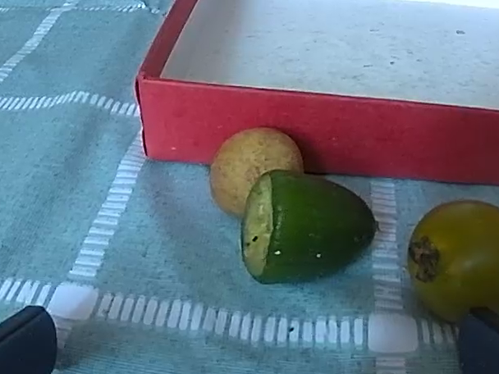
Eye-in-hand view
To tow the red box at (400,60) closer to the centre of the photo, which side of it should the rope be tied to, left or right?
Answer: Left.
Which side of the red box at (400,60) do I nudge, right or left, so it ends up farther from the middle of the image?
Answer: Left.
